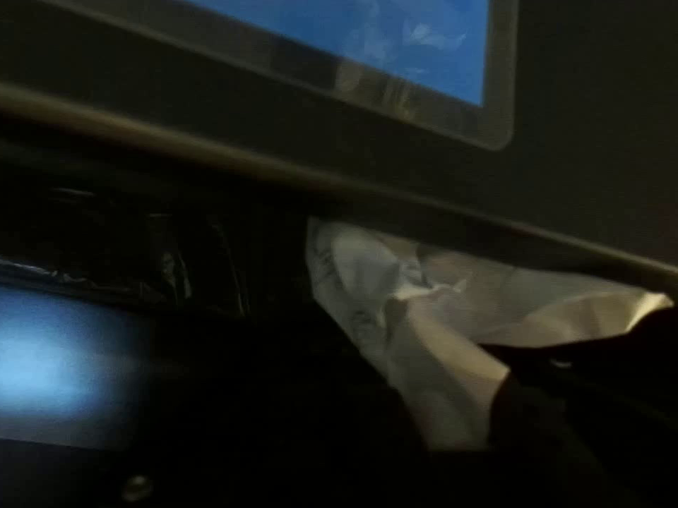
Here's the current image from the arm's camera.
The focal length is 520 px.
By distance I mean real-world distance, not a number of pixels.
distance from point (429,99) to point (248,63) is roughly 3.3 cm
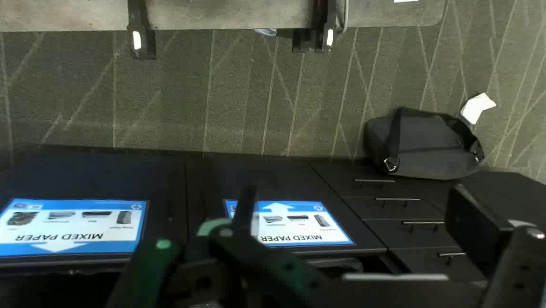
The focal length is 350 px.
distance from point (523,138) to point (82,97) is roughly 187.6 cm
